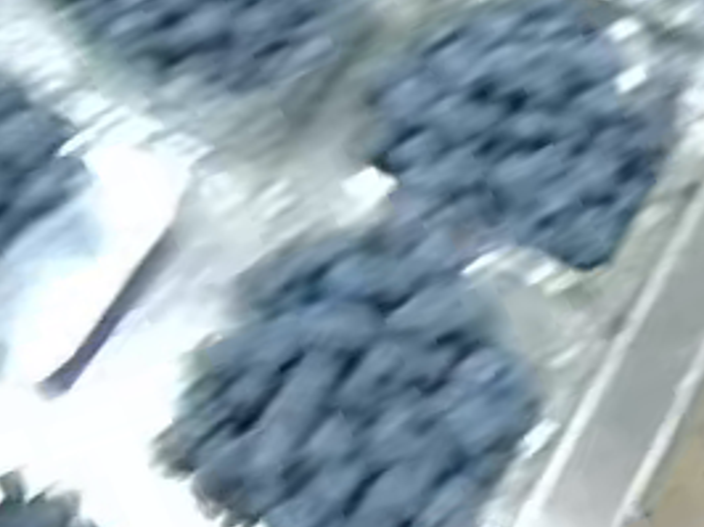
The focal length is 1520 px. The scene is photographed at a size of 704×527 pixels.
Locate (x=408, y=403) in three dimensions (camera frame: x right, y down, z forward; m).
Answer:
(0.017, 0.043, 0.461)

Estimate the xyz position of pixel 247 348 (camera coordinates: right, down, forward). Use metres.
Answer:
(-0.031, 0.026, 0.465)

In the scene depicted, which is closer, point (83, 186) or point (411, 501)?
point (411, 501)

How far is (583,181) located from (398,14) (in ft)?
0.295

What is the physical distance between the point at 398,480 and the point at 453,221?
0.286 feet

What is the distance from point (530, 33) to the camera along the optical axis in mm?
523

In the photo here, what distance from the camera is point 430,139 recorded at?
1.627 feet

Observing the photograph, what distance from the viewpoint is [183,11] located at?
0.522m

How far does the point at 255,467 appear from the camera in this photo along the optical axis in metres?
0.448

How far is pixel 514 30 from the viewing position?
0.513 m

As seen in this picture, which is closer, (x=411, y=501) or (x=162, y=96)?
(x=411, y=501)

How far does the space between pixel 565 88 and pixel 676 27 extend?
1.75 inches

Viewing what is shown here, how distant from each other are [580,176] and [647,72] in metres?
0.055

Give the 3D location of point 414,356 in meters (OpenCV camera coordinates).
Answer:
(0.019, 0.028, 0.467)

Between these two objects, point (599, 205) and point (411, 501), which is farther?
point (599, 205)

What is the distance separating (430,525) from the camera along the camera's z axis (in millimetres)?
450

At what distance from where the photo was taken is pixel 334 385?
0.461m

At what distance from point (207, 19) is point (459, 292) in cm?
12.9

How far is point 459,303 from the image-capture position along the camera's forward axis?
0.475 m

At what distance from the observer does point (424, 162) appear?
49.6 centimetres

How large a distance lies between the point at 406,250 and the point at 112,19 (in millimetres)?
133
